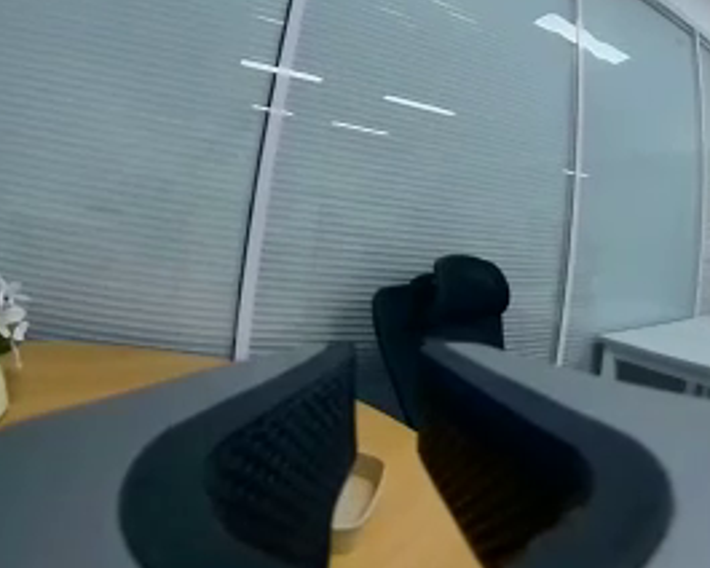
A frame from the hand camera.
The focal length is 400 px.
**Question:** Please tell me whether the spot at (547, 435) or the container at (363, 488) is farther from the camera.
**Answer:** The container at (363, 488)

**Question:** Estimate the distance that separates the spot at (588, 143) and the container at (363, 488). In cm, please.
**Answer:** 138.9 cm

**Question:** Quick one: depth of the spot at (223, 146) in cm?
**Answer:** 91.7 cm

**Question:** Can you tell how far the spot at (588, 143) is from the camera in cm?
**Answer:** 131.5 cm

**Question:** Measured from the camera, is the spot at (54, 357) farther than the spot at (657, 135)?
**Answer:** No

**Question:** Camera-to-spot at (245, 92) range in cm?
**Answer:** 90.1 cm

